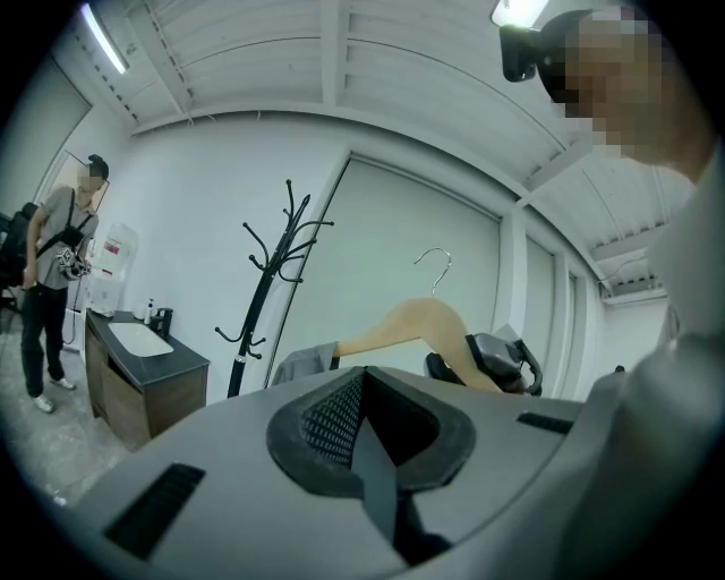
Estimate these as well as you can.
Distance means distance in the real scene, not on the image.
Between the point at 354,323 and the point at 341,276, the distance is 31cm.
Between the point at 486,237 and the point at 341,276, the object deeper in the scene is the point at 486,237.
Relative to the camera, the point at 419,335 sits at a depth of 17cm.
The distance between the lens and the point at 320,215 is 110cm.
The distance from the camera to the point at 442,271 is 120cm.
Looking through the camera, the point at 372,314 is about 109cm away.
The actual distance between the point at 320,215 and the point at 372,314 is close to 75cm.
